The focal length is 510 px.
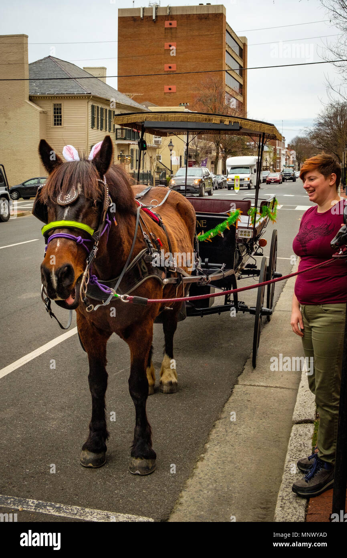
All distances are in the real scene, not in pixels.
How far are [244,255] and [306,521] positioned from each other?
4666 mm

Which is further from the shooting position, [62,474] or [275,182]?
[275,182]

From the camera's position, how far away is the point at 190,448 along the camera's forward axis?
407 cm

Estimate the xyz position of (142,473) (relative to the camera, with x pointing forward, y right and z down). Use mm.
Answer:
(3678, -223, 1390)

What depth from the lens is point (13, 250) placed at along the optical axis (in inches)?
529

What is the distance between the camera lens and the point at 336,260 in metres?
3.17

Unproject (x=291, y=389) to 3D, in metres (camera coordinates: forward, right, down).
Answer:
(5.29, 1.22, 1.14)

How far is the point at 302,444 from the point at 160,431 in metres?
1.17

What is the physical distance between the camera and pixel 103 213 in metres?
3.07

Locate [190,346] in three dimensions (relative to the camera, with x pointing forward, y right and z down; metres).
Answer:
(6.50, 0.22, 0.86)

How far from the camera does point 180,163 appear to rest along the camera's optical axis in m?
56.6

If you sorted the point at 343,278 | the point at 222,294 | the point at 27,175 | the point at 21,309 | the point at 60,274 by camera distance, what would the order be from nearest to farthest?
1. the point at 60,274
2. the point at 343,278
3. the point at 222,294
4. the point at 21,309
5. the point at 27,175

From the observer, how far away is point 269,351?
21.0ft

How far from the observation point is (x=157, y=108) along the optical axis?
53.4m

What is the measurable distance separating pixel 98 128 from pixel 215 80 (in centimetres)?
3589

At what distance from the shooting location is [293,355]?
6.21 meters

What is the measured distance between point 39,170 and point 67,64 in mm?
10846

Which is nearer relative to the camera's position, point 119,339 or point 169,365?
point 169,365

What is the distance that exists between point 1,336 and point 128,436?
10.5 feet

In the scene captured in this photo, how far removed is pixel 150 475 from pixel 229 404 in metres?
1.41

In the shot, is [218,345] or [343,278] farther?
[218,345]

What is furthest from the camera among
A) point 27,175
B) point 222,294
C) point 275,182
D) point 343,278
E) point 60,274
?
point 275,182

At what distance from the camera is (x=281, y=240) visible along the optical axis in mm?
15367
